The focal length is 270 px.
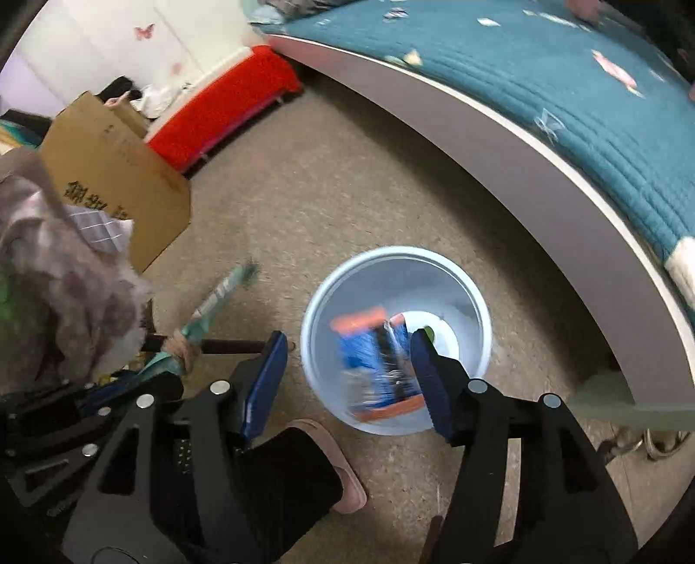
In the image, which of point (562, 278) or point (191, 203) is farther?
point (191, 203)

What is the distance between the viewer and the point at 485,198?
616 millimetres

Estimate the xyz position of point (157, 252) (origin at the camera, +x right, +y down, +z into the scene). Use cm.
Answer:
(-92.7, -7.5, 104.7)

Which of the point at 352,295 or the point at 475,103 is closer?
the point at 475,103

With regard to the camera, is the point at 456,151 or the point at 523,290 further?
the point at 523,290

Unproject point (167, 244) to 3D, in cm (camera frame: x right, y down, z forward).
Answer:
(-87.1, -11.3, 107.0)

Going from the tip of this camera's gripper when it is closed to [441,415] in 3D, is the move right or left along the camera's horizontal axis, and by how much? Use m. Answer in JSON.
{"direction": "right", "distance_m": 0.029}

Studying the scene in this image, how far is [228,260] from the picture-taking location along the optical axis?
85.0 centimetres

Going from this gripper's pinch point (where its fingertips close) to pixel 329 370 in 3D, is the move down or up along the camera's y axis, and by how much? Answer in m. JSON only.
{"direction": "down", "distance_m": 0.119}

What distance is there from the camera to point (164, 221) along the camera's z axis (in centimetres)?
97.0

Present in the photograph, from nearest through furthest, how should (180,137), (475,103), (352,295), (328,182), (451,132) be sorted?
1. (475,103)
2. (451,132)
3. (352,295)
4. (328,182)
5. (180,137)

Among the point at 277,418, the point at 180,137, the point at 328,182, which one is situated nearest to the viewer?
the point at 277,418

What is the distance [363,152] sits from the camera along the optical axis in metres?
0.83

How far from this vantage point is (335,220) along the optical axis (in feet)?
2.49

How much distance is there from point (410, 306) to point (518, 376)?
288 mm

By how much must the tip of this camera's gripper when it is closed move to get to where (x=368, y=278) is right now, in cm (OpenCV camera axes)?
(2.9, -2.1, 28.2)

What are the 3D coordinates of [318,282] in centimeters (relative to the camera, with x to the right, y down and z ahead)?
(-8.0, 3.7, 69.6)

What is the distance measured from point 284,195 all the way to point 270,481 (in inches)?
32.37

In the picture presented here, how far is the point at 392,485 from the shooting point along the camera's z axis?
0.44 m

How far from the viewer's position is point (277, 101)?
1193mm

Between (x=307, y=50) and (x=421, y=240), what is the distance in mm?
681

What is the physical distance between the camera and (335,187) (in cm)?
81.0

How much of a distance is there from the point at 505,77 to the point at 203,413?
0.36 meters

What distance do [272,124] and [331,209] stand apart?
28.09 inches

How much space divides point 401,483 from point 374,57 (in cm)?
84.1

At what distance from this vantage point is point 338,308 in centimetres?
41.3

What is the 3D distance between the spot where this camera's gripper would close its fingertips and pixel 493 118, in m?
0.27
